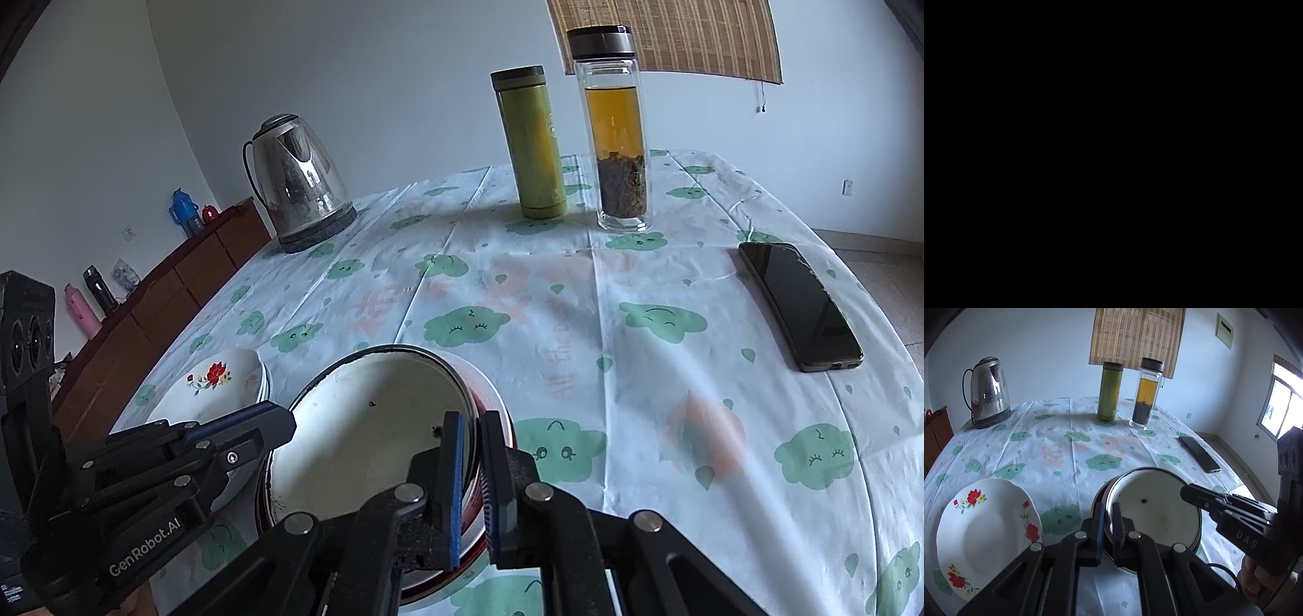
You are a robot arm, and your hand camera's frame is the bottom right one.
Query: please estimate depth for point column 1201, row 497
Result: 12.5 cm.
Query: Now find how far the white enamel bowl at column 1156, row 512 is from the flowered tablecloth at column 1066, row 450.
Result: 21.8 cm.
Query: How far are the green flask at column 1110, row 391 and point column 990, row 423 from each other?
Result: 41.2 cm.
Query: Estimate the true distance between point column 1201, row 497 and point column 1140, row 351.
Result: 192.8 cm.
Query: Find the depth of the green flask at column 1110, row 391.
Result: 37.5 cm.
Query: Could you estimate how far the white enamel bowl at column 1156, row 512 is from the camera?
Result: 16.6 cm.
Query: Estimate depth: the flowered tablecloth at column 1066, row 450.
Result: 29.6 cm.
